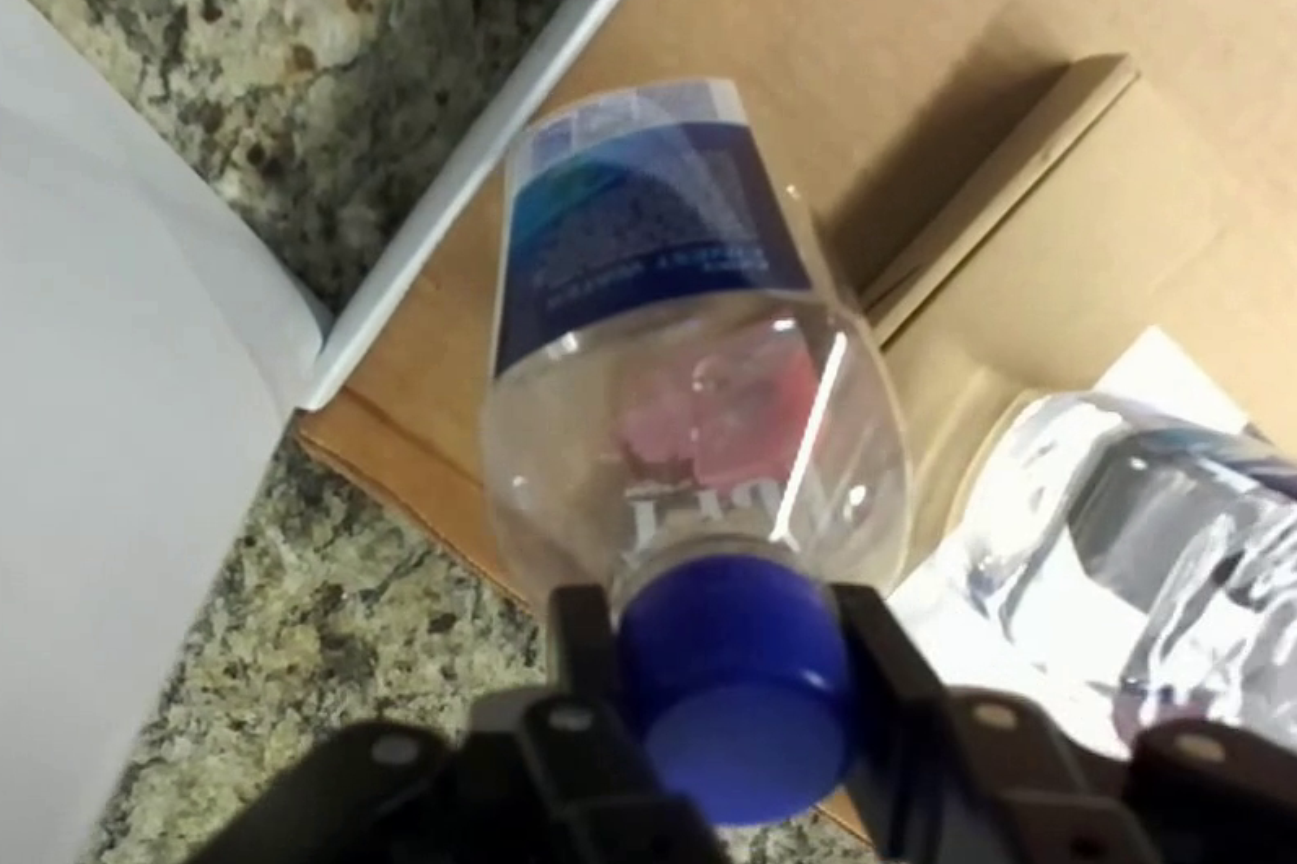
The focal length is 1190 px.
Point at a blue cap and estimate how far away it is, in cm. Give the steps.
Position in the image: (731, 640)
Opposite edges: (722, 557), (750, 824)
Size in the image = sqrt((750 - 722)^2 + (824 - 557)^2) = 268 px
Actual size ≈ 3.4 cm
Depth = focal length * actual size / size in the image = 1190 * 3.4 / 268 = 15.1 cm
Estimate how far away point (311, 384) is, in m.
0.26
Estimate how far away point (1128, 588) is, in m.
0.23
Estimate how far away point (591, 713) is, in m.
0.13
